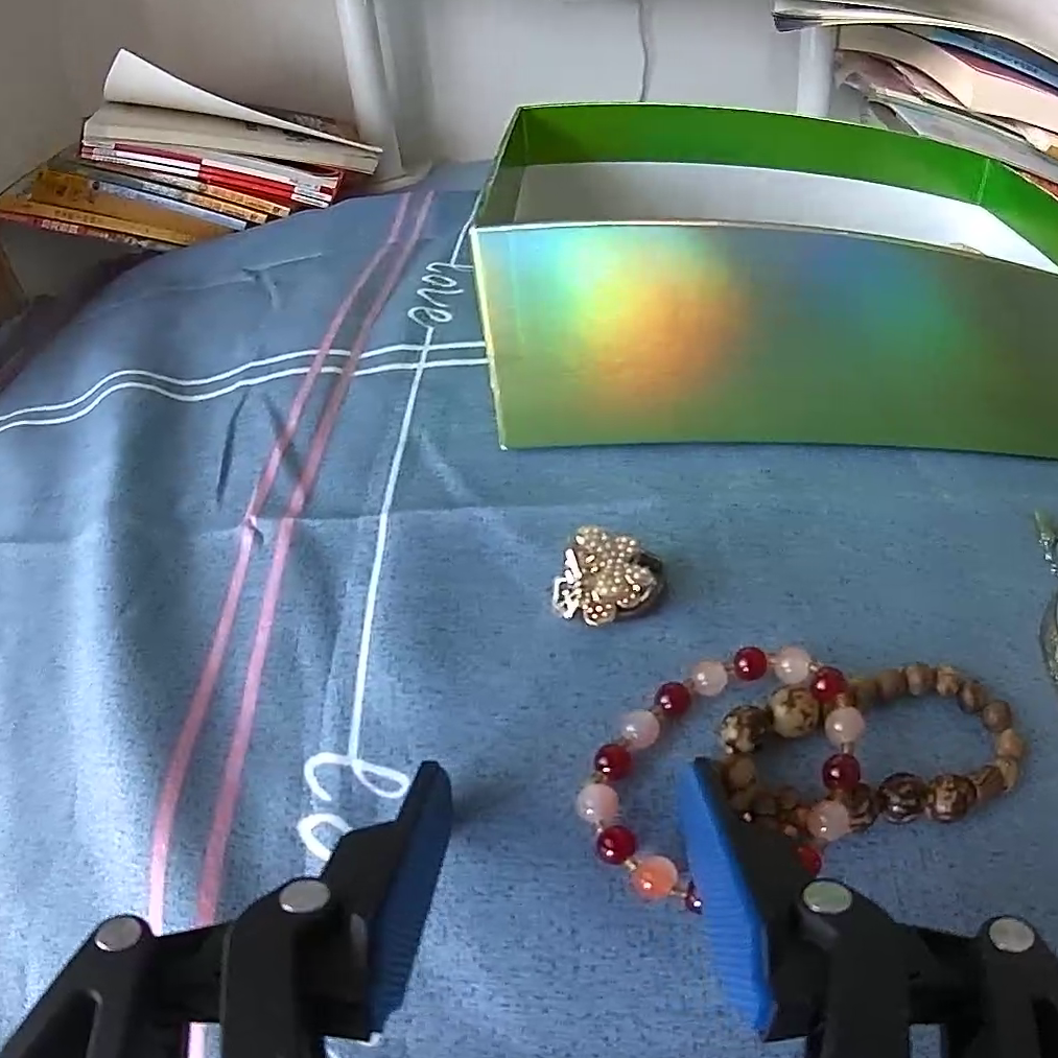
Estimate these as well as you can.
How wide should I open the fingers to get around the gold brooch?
2.5 centimeters
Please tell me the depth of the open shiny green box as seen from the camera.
15.3 centimeters
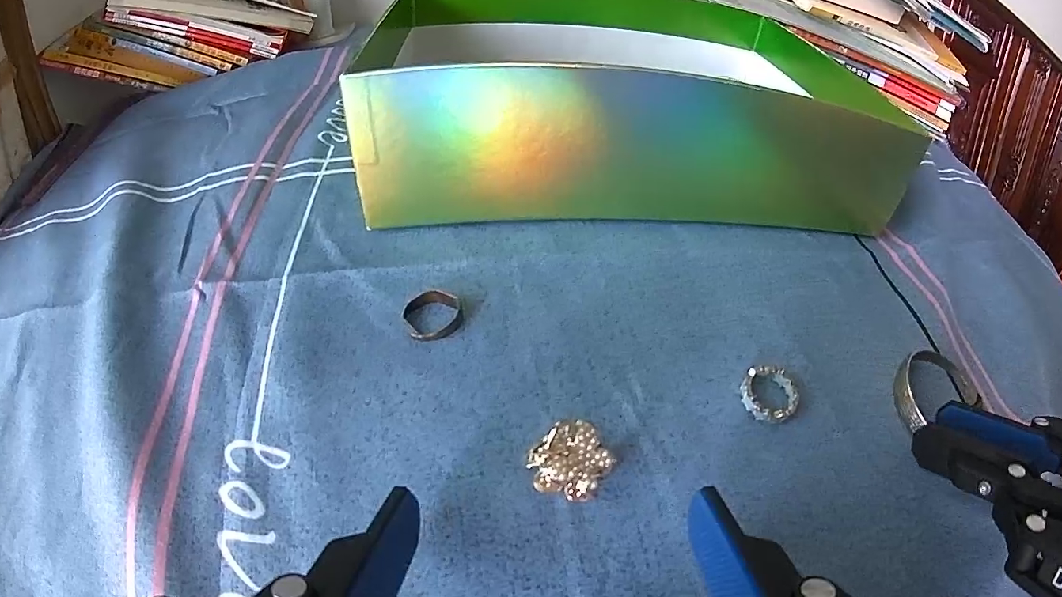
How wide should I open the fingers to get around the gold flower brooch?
2.3 centimeters
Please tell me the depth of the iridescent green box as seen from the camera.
17.6 centimeters
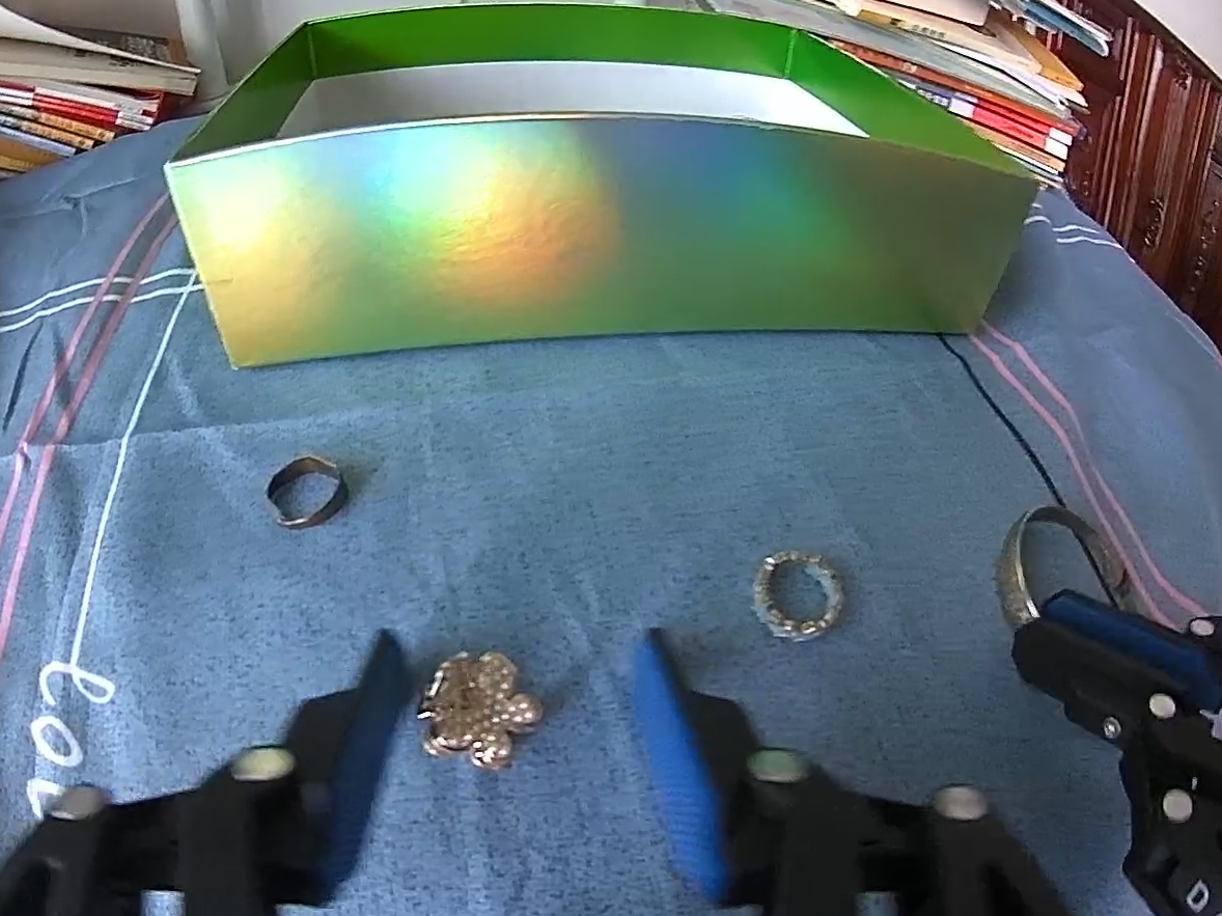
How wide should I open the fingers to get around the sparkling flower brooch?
2.0 centimeters
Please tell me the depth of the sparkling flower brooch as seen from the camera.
11.1 centimeters
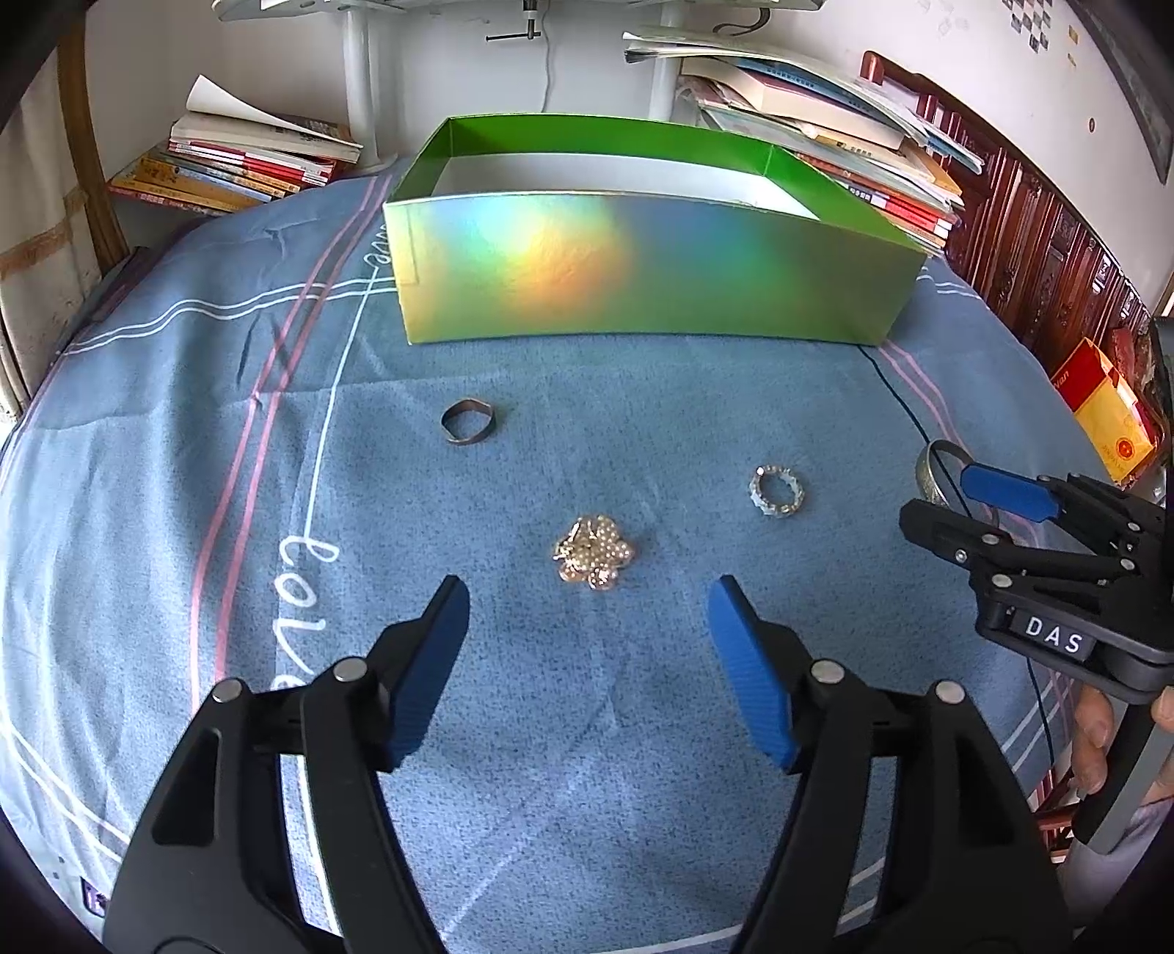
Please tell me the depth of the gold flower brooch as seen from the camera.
12.8 centimeters
